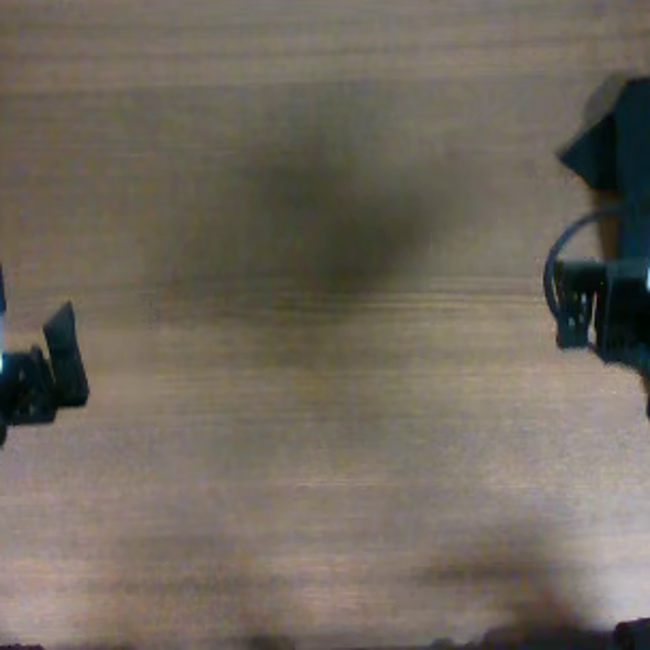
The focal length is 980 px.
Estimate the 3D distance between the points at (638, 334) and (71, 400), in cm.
40.4
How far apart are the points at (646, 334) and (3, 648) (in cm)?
50.4
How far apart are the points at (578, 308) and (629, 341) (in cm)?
3.9
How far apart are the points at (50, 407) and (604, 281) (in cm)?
39.4
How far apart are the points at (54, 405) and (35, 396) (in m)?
0.021
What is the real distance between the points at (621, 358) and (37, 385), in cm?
40.3
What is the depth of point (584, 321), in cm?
67.0
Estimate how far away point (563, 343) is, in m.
0.681
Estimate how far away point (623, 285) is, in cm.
64.1
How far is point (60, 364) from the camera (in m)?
0.703
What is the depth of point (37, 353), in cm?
68.0
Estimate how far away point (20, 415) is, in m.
0.702
